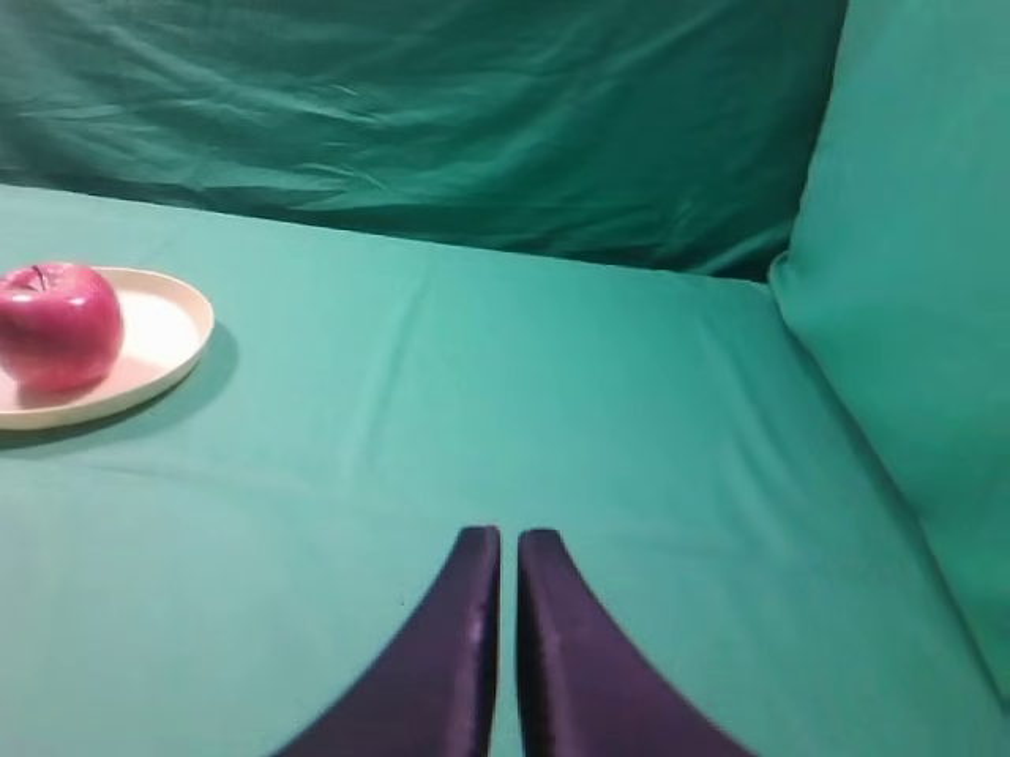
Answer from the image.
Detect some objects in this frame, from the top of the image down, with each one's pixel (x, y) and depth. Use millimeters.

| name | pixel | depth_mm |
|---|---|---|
| beige plate | [169, 324] | 561 |
| red apple | [62, 327] | 456 |

